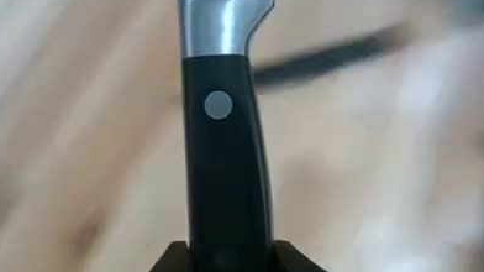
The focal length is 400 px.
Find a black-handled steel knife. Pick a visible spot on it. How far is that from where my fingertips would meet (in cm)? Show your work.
Where the fingertips would meet: at (244, 262), depth: about 11.0 cm
Black-handled steel knife: at (225, 152), depth: about 8.7 cm
Forward = object depth - fingertip depth = 8.7 - 11.0 = -2.3 cm
Right of the fingertips: about -0.6 cm
Down from the fingertips: about -2.8 cm
Distance = sqrt(forward^2 + right^2 + down^2) = sqrt((-2.3)^2 + (-0.6)^2 + (-2.8)^2) = 3.7 cm
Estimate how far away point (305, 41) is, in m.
0.291
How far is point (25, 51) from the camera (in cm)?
20.6
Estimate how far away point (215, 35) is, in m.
0.085
